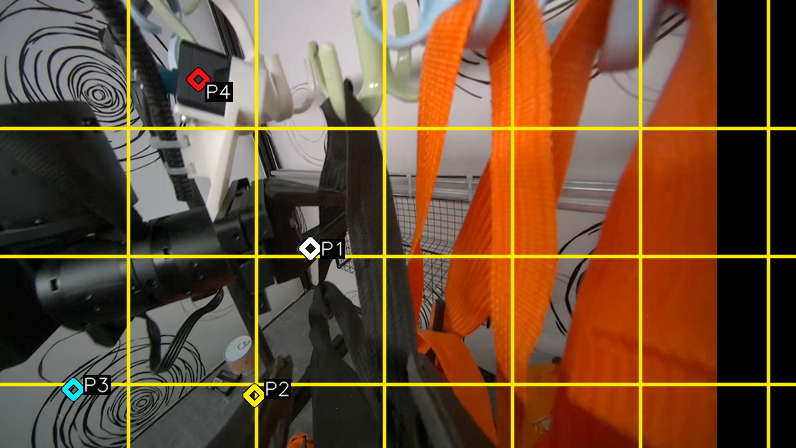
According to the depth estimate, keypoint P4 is 138 mm from the camera.
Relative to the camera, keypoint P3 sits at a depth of 550 mm.
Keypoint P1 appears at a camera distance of 198 mm.
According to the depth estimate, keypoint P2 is 73 mm from the camera.
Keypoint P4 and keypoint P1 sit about 122 mm from each other.
